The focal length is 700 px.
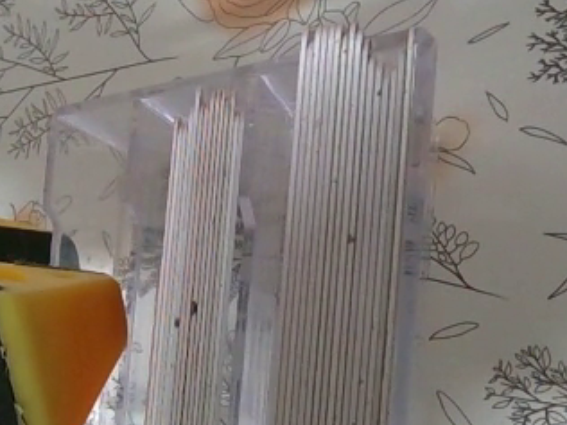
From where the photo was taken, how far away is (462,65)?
6.44 inches

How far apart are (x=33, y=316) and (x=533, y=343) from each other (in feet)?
0.327

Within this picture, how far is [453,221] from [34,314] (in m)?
0.093

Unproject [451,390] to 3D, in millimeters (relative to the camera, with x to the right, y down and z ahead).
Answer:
(36, 39, 155)

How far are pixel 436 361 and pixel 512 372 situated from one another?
0.63 inches

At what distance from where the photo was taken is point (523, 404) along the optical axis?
5.79 inches

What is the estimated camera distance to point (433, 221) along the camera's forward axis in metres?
0.162

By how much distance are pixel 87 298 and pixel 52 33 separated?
14.2 centimetres

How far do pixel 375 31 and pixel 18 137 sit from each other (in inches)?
5.27

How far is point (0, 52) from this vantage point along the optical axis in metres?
0.252

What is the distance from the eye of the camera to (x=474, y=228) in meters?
0.157

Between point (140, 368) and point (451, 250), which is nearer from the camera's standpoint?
point (451, 250)

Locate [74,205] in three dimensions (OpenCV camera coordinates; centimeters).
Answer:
(-6.7, -0.2, 22.0)

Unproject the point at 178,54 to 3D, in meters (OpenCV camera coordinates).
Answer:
(-0.031, -0.047, 0.208)

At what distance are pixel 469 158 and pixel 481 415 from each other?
0.056m

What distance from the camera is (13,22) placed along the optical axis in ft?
0.822

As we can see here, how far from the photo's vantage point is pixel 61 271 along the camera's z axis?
0.134 metres

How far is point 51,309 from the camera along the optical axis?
0.379 ft

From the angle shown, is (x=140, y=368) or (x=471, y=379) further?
(x=140, y=368)

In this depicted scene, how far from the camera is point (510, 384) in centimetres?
14.9
